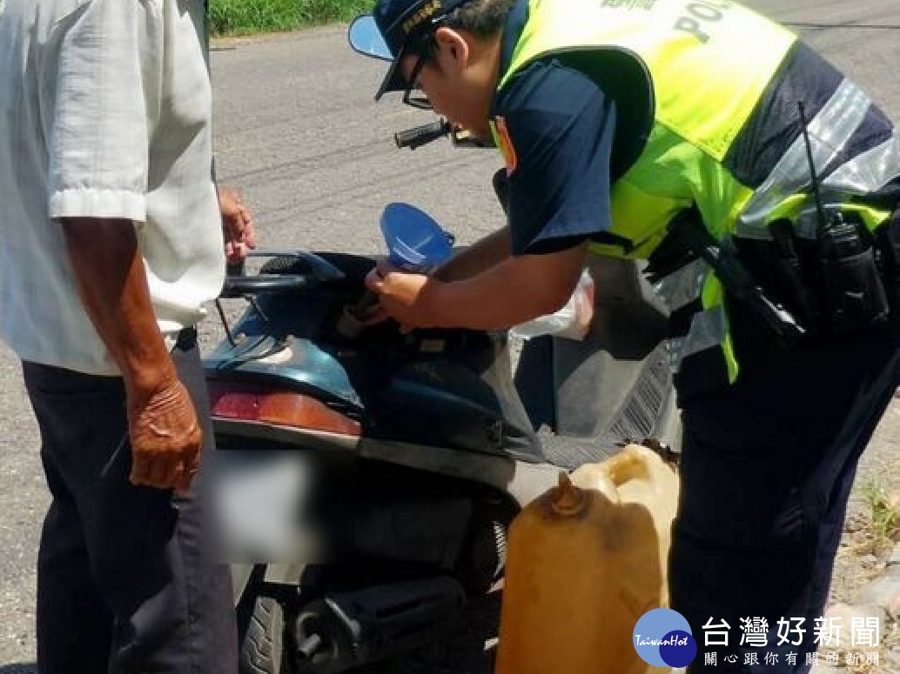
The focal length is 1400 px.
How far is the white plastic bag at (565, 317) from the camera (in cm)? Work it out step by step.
Endpoints: (513, 337), (590, 275)
Real size ~ 24.3 cm
Size in pixels = sqrt((590 - 513)**2 + (337 - 275)**2) = 99 px
Depth = focal length * real size / size in pixels = 1400 * 24.3 / 99 = 343.6 cm
